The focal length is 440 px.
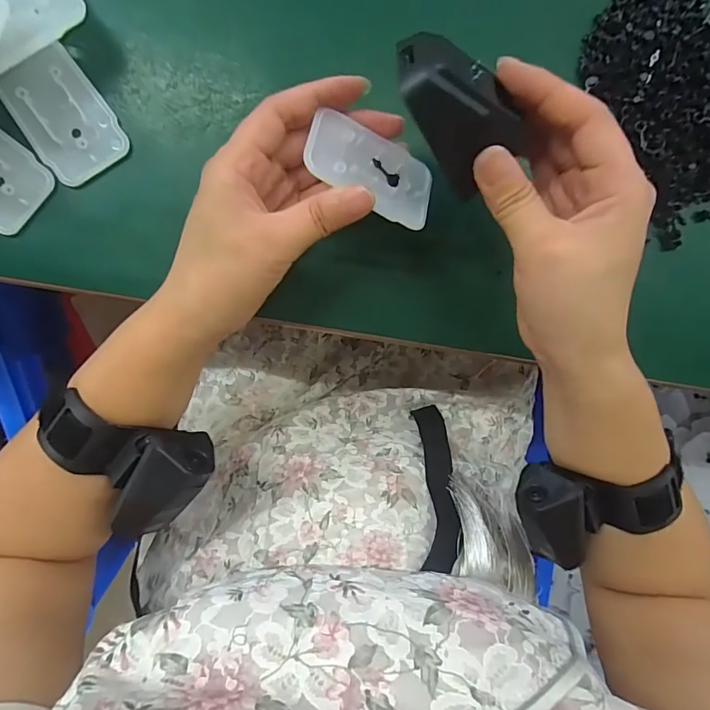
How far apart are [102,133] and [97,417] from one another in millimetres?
153

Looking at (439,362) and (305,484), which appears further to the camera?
(439,362)

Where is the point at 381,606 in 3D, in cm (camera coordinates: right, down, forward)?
(1.3, 11.8, 20.7)

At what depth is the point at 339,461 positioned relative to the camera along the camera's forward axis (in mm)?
322

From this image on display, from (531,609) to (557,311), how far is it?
15.5cm

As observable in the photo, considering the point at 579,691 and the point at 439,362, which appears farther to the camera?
the point at 439,362

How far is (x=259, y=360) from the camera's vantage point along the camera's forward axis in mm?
375

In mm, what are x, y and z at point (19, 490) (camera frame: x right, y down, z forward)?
(-174, 70, 230)

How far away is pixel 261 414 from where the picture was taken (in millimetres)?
384

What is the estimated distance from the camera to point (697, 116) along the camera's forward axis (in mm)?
262

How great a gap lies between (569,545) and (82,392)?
282 millimetres

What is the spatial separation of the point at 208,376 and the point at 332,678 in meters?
0.260

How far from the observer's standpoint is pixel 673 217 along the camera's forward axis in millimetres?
281

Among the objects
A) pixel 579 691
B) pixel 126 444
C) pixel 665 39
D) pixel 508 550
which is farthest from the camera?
pixel 508 550

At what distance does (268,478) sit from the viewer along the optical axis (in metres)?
0.316

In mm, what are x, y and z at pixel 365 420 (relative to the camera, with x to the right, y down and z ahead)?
(9, 55, 371)

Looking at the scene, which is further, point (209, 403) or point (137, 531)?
point (209, 403)

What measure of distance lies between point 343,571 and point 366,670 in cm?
4.9

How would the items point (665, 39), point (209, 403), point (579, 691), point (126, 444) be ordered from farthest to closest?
point (209, 403) > point (665, 39) > point (126, 444) > point (579, 691)

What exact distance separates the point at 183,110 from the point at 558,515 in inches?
11.99

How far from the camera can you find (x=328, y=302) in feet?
0.889

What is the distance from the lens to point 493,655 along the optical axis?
192 mm

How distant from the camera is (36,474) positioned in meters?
0.234
